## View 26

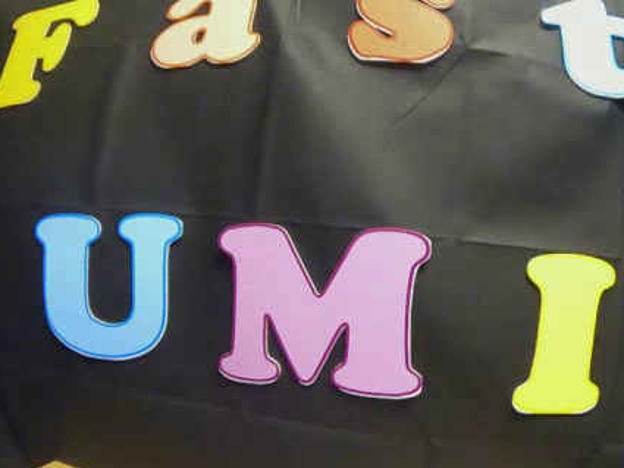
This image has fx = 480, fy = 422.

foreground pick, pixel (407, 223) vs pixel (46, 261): Pixel (407, 223)
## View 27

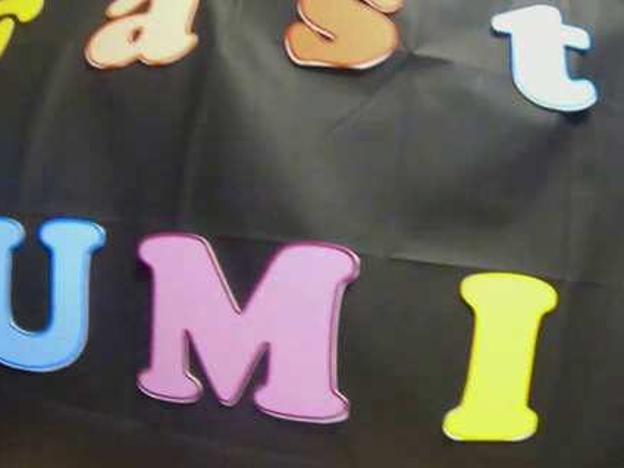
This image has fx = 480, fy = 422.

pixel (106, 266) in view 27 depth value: 75.1 cm
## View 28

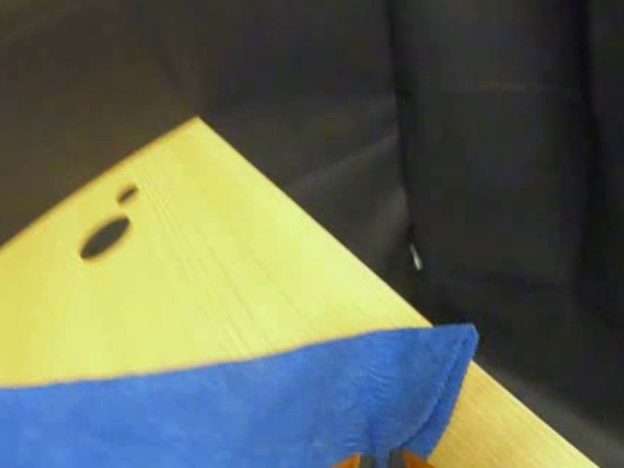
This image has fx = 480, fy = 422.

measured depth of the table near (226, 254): 30.0 cm
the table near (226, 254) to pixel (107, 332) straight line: 9.8 cm
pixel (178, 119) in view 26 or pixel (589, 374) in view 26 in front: Pixel (589, 374) in view 26
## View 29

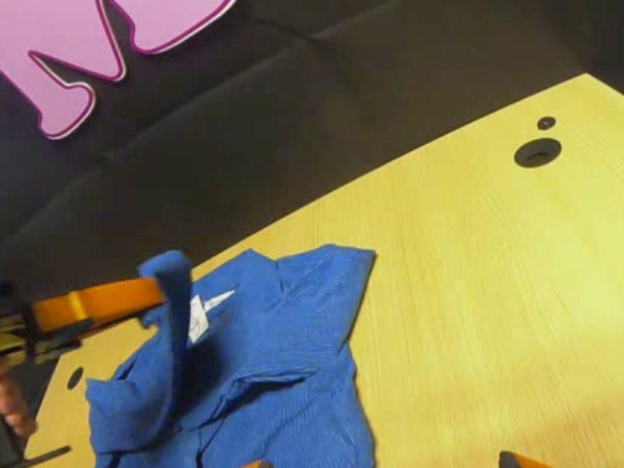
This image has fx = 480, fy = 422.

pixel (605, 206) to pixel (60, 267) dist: 84.3 cm
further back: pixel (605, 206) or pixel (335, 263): Pixel (335, 263)
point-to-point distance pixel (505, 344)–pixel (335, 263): 23.0 cm
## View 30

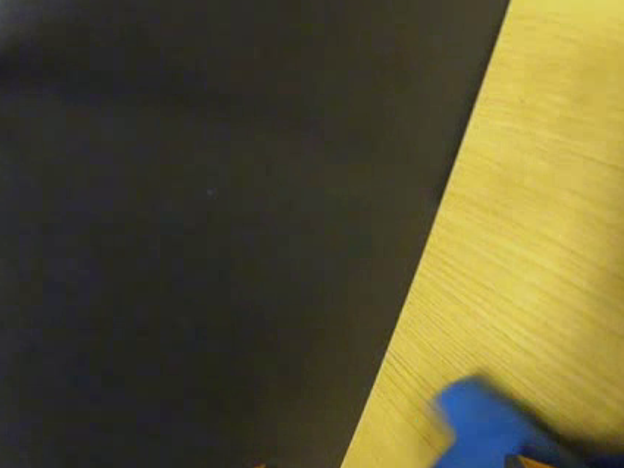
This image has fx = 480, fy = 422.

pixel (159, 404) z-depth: 22.5 cm
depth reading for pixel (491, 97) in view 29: 58.2 cm
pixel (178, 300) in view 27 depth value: 72.9 cm
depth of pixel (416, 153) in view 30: 24.4 cm
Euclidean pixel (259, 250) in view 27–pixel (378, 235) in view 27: 18.5 cm
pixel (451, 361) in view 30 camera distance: 22.4 cm
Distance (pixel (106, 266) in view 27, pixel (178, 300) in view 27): 15.1 cm
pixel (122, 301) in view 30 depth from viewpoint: 19.6 cm
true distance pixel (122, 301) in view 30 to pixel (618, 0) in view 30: 27.0 cm
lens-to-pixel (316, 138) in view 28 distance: 61.7 cm
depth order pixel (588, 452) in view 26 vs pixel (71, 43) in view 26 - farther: Pixel (71, 43) in view 26
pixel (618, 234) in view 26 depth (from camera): 68.4 cm
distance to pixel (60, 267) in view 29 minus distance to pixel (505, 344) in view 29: 45.9 cm
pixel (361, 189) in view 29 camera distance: 64.2 cm
